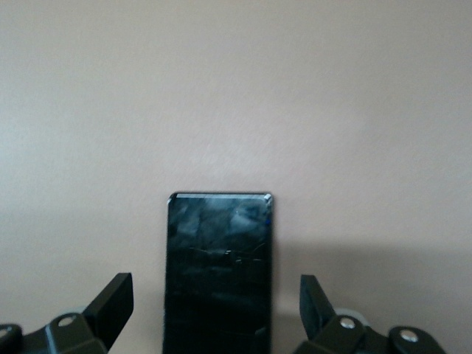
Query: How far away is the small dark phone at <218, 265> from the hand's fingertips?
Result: Around 30 mm, I'd say.
